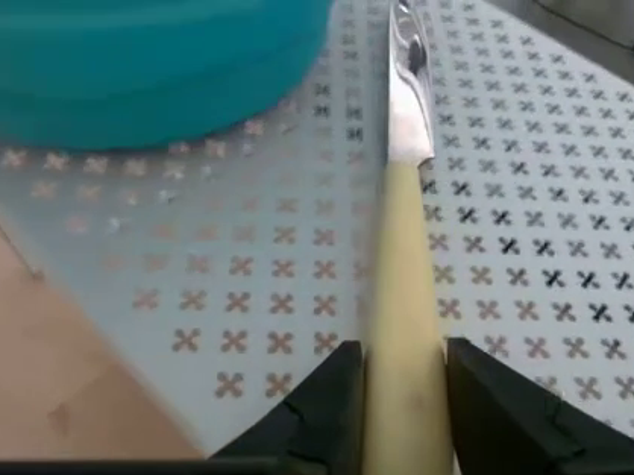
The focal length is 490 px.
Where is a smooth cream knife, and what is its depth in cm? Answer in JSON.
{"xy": [405, 472], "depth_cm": 9.9}
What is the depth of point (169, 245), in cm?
13.0
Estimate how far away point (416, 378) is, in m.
0.113
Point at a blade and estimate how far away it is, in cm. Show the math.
Position in the image: (408, 82)
Endpoints: (390, 81), (428, 81)
Span in the image = 428 - 390 = 38 px
Physical span: about 1.4 cm
Depth = focal length * physical span / span in the image = 490 * 1.4 / 38 = 18.1 cm
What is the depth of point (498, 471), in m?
0.072
